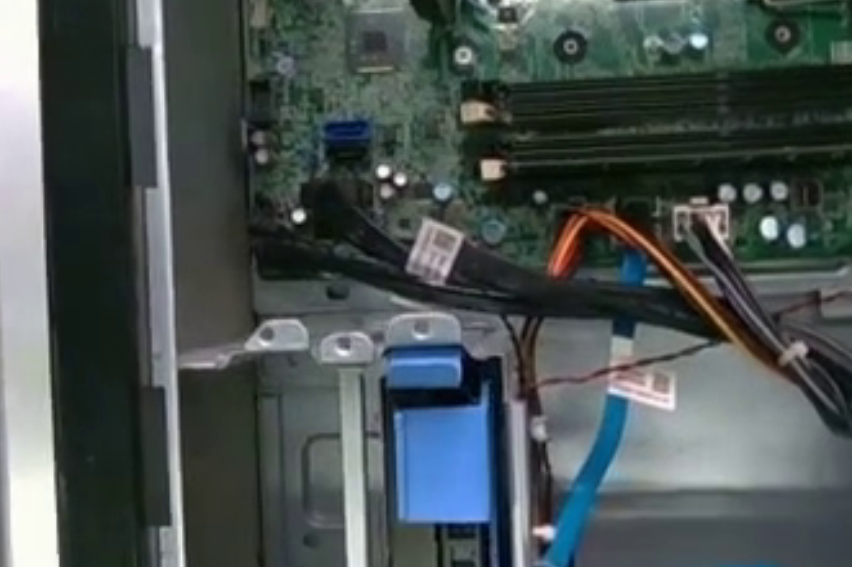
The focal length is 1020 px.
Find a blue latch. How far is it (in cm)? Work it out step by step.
Position in the image: (444, 408)
Edge pixels: (441, 349), (441, 524)
Size in pixels = 524 - 349 = 175 px
Physical size ≈ 4.1 cm
Distance = focal length · physical size / size in pixels = 1020 · 4.1 / 175 = 23.9 cm
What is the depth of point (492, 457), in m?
0.24
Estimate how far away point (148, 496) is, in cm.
23.0
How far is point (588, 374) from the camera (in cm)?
34.2
